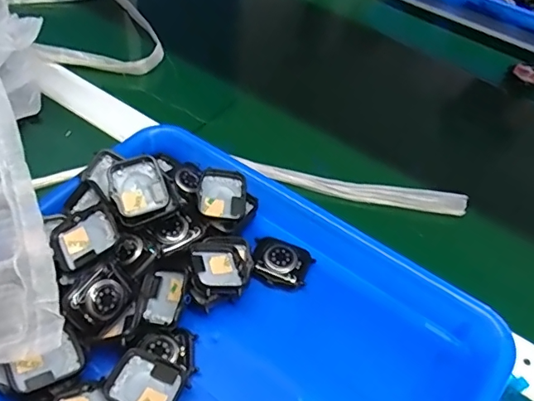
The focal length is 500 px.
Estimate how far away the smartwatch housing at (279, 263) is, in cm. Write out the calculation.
Opposite edges: (252, 253), (308, 272)
Actual size ≈ 4.5 cm
Apparent size = √((308 - 252)² + (272 - 253)²) = 59 px
Depth = focal length × actual size / apparent size = 500 × 4.5 / 59 = 38.1 cm
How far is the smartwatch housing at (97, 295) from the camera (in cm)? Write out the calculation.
Opposite edges: (70, 323), (123, 275)
Actual size ≈ 4.5 cm
Apparent size = √((123 - 70)² + (323 - 275)²) = 72 px
Depth = focal length × actual size / apparent size = 500 × 4.5 / 72 = 31.2 cm
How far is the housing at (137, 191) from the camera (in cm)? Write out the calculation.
Opposite edges: (125, 159), (150, 220)
Actual size ≈ 4.8 cm
Apparent size = √((150 - 125)² + (220 - 159)²) = 66 px
Depth = focal length × actual size / apparent size = 500 × 4.8 / 66 = 36.4 cm
